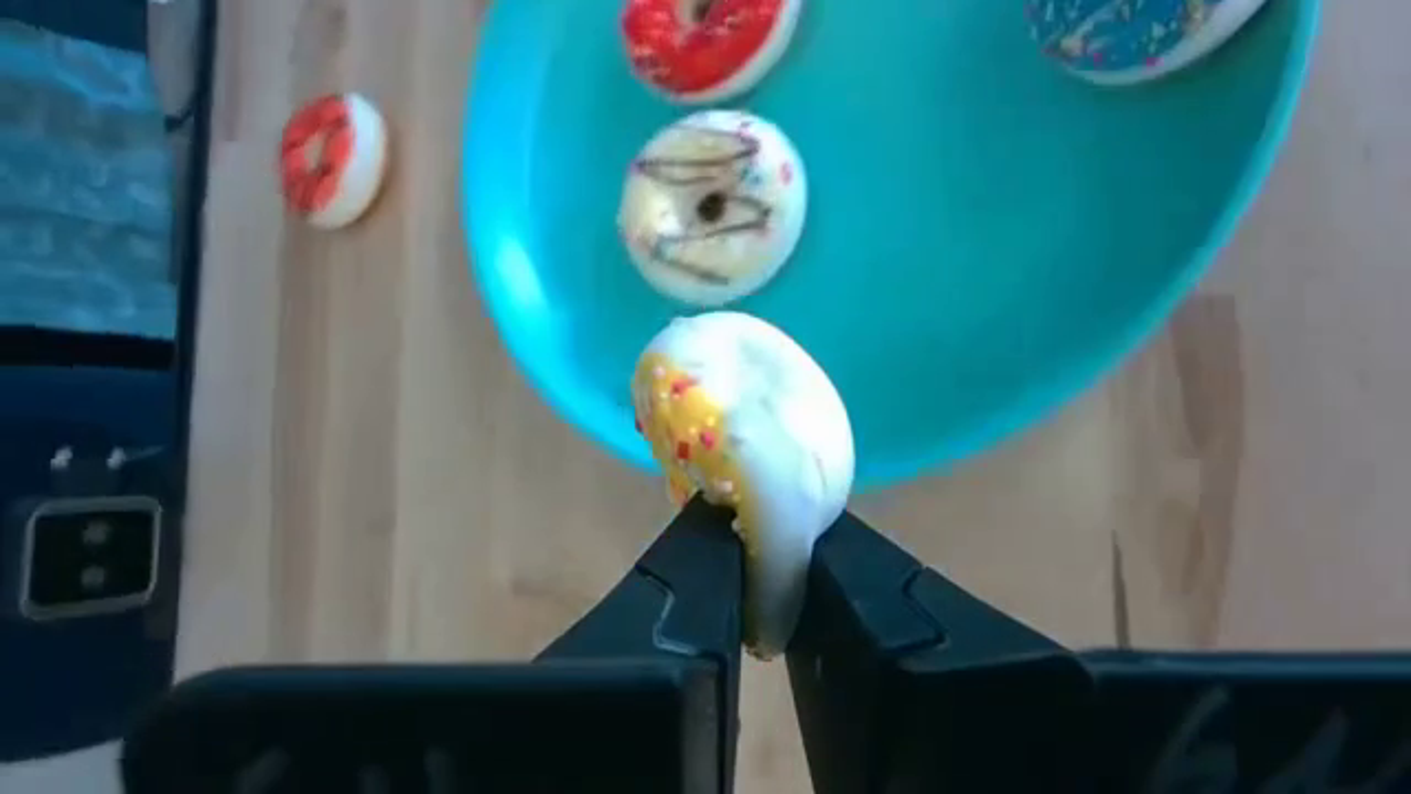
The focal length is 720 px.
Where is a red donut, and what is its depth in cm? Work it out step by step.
Position in the image: (708, 45)
Edges: (629, 51), (781, 51)
Apparent size = 781 - 629 = 152 px
True size ~ 4.0 cm
Depth = focal length * true size / apparent size = 720 * 4.0 / 152 = 18.9 cm
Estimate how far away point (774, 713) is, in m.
0.178
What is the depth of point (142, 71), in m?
1.925
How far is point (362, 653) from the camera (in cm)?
25.5
